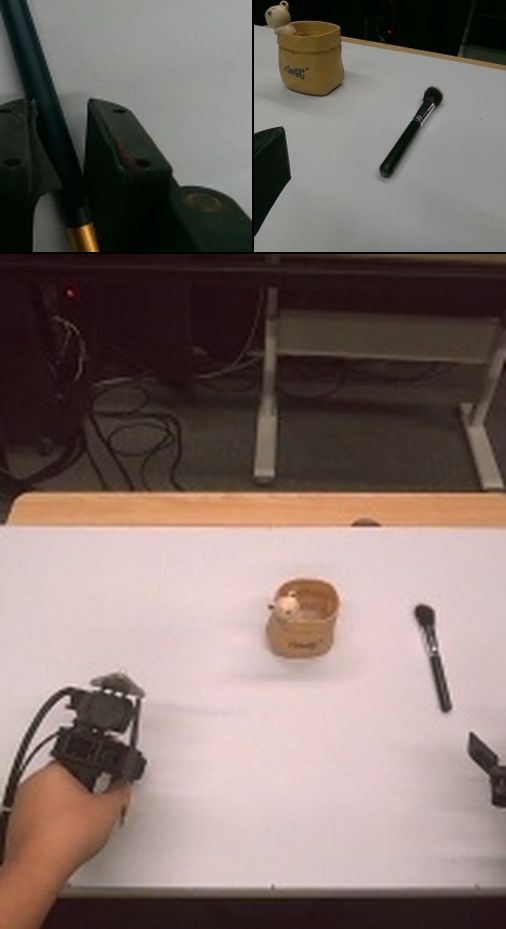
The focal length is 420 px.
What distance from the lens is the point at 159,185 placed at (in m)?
0.07

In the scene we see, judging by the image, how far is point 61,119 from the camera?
0.10 m

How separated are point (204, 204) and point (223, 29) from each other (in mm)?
61

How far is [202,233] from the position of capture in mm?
66

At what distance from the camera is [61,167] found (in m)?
0.09

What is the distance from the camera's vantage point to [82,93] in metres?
0.11

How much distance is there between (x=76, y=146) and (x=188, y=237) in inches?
1.53

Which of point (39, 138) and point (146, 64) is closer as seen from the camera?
point (39, 138)

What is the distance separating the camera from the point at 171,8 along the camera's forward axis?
4.55 inches

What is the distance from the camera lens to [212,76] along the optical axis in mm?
120

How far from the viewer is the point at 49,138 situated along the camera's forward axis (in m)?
0.09

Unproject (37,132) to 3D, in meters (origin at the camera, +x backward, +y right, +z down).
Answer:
(-0.093, -0.020, 0.002)

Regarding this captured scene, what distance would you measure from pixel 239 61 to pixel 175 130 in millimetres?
25

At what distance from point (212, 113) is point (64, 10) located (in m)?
0.05

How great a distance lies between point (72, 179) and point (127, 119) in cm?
1.8

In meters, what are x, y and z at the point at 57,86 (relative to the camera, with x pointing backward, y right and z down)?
(-0.105, -0.017, -0.010)

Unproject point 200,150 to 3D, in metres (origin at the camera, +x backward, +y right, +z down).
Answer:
(-0.120, 0.019, 0.006)

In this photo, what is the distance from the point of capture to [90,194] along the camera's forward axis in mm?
91
